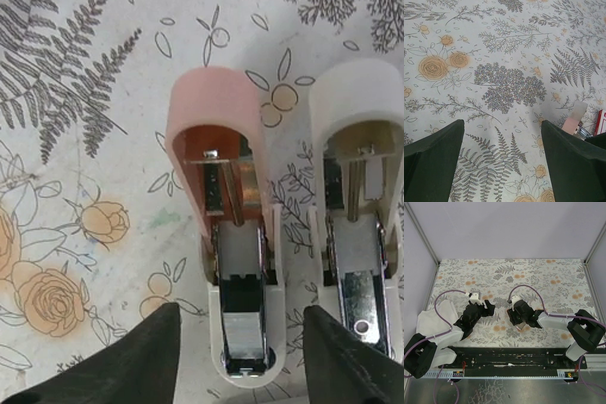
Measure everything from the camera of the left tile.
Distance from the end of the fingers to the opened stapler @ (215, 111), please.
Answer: approx. 71 millimetres
